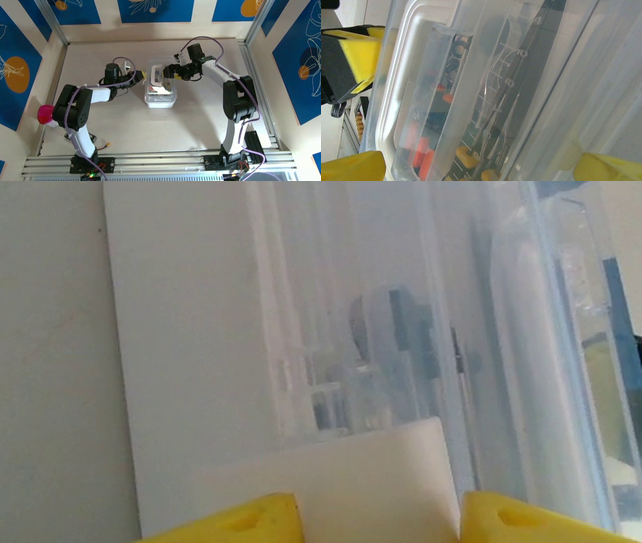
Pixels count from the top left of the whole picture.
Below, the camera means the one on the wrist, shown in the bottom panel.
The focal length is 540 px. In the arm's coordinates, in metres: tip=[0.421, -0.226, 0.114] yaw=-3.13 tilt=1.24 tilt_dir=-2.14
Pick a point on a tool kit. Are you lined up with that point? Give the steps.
Tool kit: pixel (382, 267)
Going straight down, the gripper lands at: (378, 519)
Gap right in the picture ~ 0.006 m
Gap up in the picture ~ 0.055 m
Picture right, in the arm's axes = (cos(yaw), sin(yaw)) = (cos(-3.13), sin(-3.13)) = (-1.000, -0.012)
Picture up, in the arm's axes = (-sin(yaw), cos(yaw)) = (0.012, -1.000)
Move = gap right * picture right + gap up * picture up = 0.006 * (-1.000, -0.012) + 0.055 * (0.012, -1.000) = (-0.005, -0.055) m
New position = tip + move = (0.421, -0.226) + (-0.005, -0.055) = (0.416, -0.281) m
Length of the move = sqrt((-0.005)**2 + (-0.055)**2) = 0.055 m
Lined up (within 0.02 m)? 0.055 >= 0.02, so no
